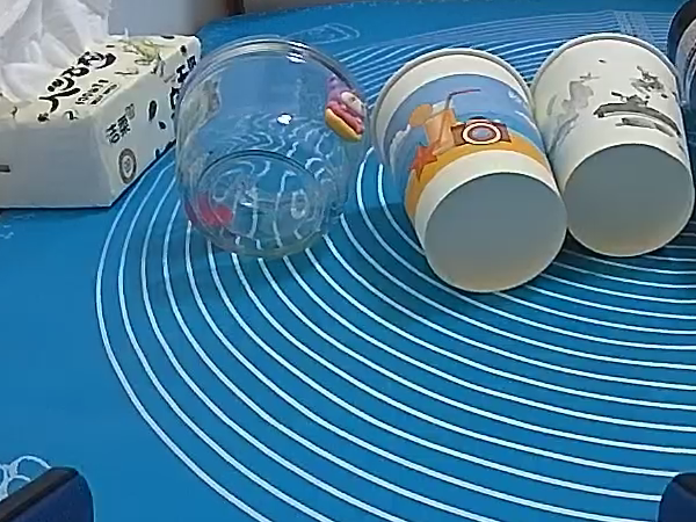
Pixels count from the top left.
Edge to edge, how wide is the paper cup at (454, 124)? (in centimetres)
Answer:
around 5 cm
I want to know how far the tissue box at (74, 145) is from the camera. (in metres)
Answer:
around 0.39 m
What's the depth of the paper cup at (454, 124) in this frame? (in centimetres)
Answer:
around 30 cm
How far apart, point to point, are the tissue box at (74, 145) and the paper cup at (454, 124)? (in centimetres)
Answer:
around 19 cm
